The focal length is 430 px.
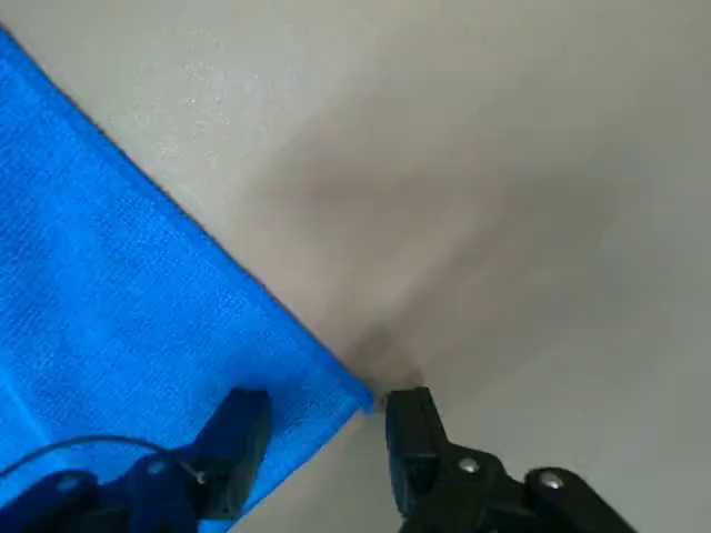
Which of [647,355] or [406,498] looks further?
[647,355]

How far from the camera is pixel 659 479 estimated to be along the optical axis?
0.593 ft

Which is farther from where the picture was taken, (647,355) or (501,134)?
(647,355)

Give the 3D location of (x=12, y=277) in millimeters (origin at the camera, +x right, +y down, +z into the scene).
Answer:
(-119, 2, 146)

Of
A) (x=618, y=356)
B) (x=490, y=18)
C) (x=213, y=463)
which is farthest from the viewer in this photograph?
(x=618, y=356)

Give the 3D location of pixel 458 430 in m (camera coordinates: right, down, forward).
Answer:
(0.040, 0.064, 0.171)

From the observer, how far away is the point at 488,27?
0.132m

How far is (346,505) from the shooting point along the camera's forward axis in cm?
17.9

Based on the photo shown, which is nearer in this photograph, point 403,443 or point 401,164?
point 403,443

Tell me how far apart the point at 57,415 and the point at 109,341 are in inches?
1.51

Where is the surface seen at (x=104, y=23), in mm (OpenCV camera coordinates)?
(-77, -75, 129)

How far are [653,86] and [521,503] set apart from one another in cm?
13.4

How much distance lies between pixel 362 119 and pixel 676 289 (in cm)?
13.0

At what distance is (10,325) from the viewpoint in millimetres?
149

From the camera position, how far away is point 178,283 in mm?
150

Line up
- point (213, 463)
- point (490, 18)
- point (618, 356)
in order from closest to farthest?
point (213, 463), point (490, 18), point (618, 356)

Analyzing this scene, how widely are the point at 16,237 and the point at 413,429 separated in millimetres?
144

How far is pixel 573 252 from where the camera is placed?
15.3 centimetres

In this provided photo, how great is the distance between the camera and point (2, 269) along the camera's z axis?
0.145m

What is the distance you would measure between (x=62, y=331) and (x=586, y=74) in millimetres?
199

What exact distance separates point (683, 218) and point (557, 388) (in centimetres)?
7.6

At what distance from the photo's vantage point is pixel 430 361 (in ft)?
0.533

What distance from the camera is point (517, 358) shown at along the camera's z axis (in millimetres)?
163
